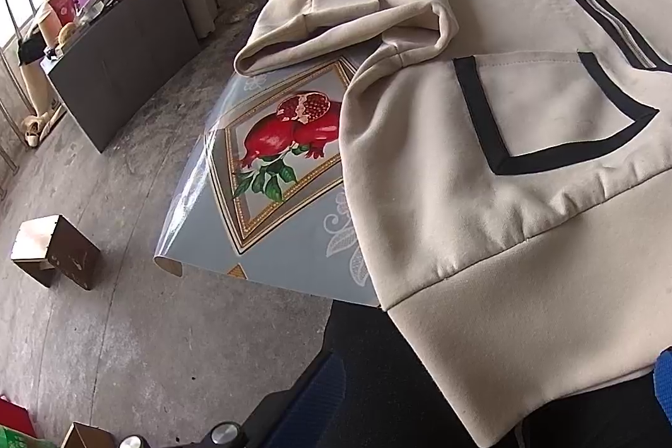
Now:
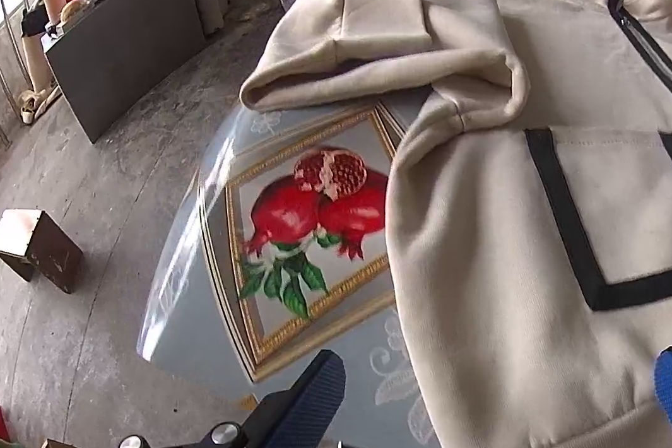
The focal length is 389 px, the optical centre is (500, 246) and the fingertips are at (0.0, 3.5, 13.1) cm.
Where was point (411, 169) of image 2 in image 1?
[360, 94]
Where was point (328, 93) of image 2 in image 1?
[301, 53]
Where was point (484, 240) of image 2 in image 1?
[412, 135]
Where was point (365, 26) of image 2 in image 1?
[329, 2]
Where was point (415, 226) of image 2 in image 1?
[361, 130]
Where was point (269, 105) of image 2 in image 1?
[257, 70]
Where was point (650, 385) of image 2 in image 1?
[539, 222]
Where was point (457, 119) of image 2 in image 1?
[396, 57]
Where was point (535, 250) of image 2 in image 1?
[451, 138]
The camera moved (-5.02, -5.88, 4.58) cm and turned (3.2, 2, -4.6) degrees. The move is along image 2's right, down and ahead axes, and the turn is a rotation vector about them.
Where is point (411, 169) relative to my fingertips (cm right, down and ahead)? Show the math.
Match in image 1: (360, 94)
Lens distortion: too large to triangulate
Depth: about 19.5 cm
Right of the camera: about -4.6 cm
Down from the camera: about -4.0 cm
From the fingertips = (right, down, depth) - fingertips = (-4.6, -4.0, 19.5) - (0.0, 3.5, 13.1) = (-4.6, -7.5, 6.4) cm
If I closed now, would that point be between the fingertips? no
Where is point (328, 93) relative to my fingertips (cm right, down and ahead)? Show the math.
Match in image 1: (301, 53)
Lens distortion: too large to triangulate
Depth: about 21.8 cm
Right of the camera: about -11.1 cm
Down from the camera: about -9.9 cm
From the fingertips = (right, down, depth) - fingertips = (-11.1, -9.9, 21.8) - (0.0, 3.5, 13.1) = (-11.1, -13.4, 8.7) cm
If I closed now, would that point be between the fingertips? no
